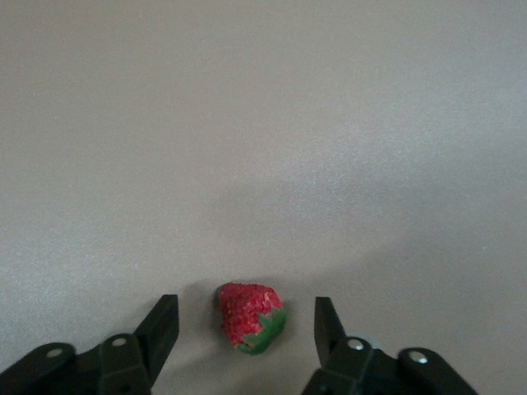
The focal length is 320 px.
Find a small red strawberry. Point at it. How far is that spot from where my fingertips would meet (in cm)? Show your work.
Where the fingertips would meet: at (246, 321), depth ~ 16.4 cm
Small red strawberry: at (255, 314), depth ~ 14.8 cm
Ahead = object depth - fingertip depth = 14.8 - 16.4 = -1.6 cm
Right of the fingertips ~ 0.5 cm
Down from the fingertips ~ -0.9 cm
Distance = sqrt(ahead**2 + right**2 + down**2) = sqrt((-1.6)**2 + 0.5**2 + (-0.9)**2) = 1.9 cm
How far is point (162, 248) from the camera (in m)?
0.170
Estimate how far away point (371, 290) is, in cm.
18.4
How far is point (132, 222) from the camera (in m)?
0.170
